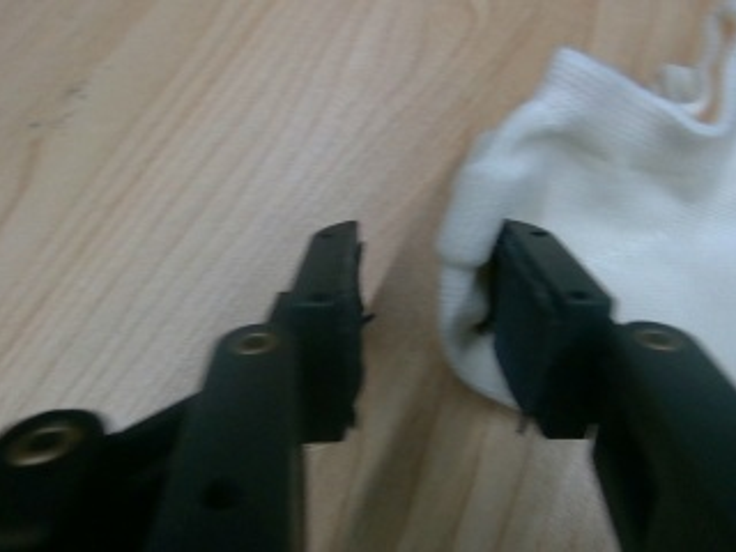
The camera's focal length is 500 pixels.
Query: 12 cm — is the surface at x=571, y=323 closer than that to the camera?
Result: yep
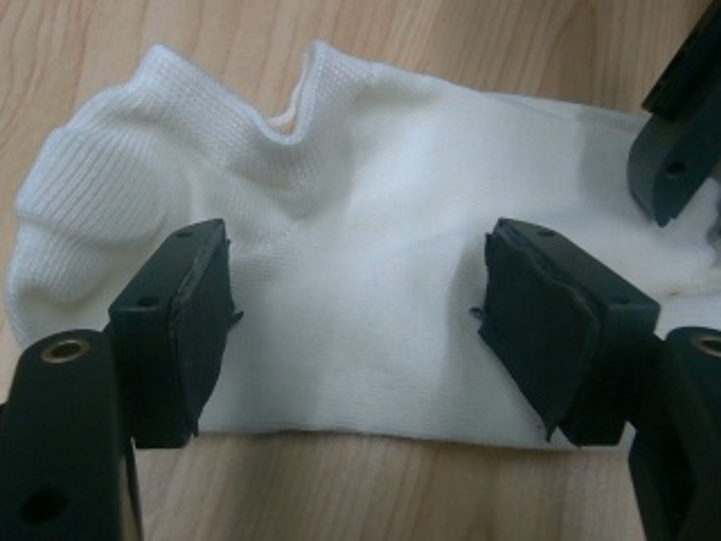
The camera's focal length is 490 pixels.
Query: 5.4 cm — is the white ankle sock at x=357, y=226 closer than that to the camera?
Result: nope
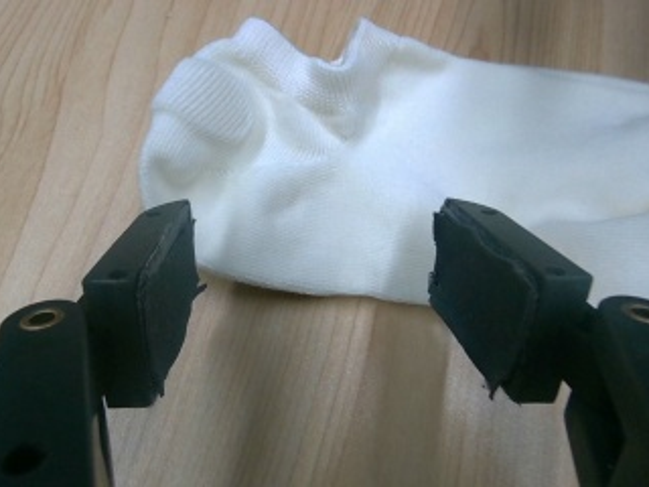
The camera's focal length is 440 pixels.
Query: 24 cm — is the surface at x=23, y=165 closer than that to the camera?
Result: yep
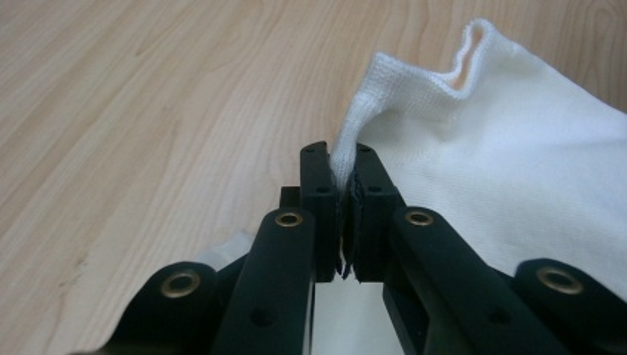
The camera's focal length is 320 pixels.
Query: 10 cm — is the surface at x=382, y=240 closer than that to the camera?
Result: yep
